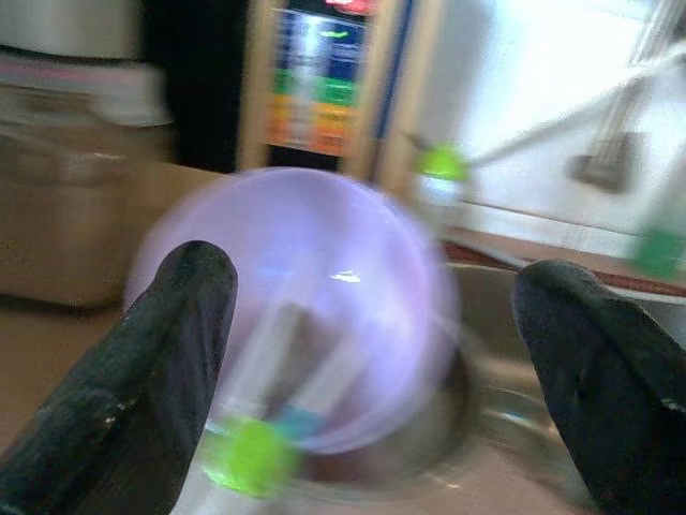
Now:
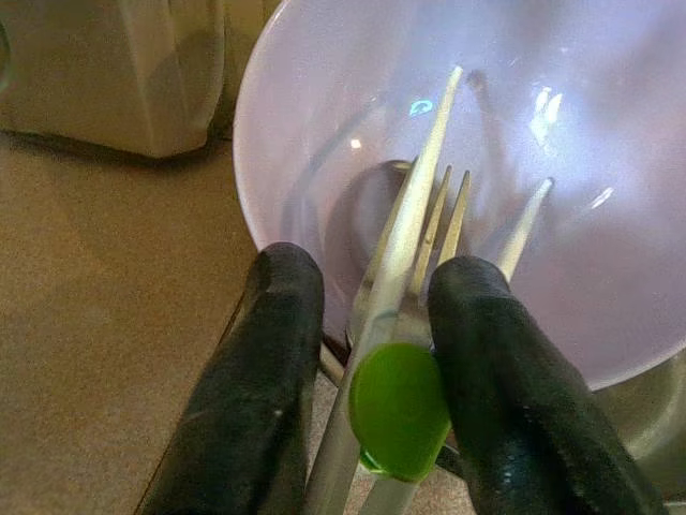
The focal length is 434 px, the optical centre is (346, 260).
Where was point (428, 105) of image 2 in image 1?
[270, 263]
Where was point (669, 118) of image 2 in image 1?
[399, 270]
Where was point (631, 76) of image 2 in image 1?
[380, 248]
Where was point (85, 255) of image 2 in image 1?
[13, 371]
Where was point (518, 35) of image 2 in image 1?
[319, 224]
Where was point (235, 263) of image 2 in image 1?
hidden
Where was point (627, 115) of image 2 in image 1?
[381, 268]
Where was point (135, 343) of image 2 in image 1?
hidden
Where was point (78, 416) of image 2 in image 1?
hidden
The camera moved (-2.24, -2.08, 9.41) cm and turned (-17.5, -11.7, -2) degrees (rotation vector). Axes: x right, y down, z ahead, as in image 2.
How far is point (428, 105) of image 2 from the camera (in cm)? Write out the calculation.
In image 1: (270, 263)
Lens distortion: small
Corrected for the turn = (270, 263) rotated by (17.5, 11.7, 2) degrees = (361, 126)
Disparity in x = 361 - 428 = -67 px
Pixels from centre = 361 - 346 = 15 px
Depth = (focal length × move right - pixels from centre × move ahead) / disparity = (434 × (-2.24) - 15 × 9.41) / (-67) = (-972.16 - 141.15) / (-67) = -1113.31 / (-67) = 16.6 cm
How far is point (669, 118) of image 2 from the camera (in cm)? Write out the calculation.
In image 1: (399, 270)
Lens distortion: small
Corrected for the turn = (399, 270) rotated by (17.5, 11.7, 2) degrees = (500, 134)
Disparity in x = 500 - 669 = -169 px
Pixels from centre = 500 - 346 = 154 px
Depth = (focal length × move right - pixels from centre × move ahead) / disparity = (434 × (-2.24) - 154 × 9.41) / (-169) = (-972.16 - 1449.14) / (-169) = -2421.3 / (-169) = 14.3 cm
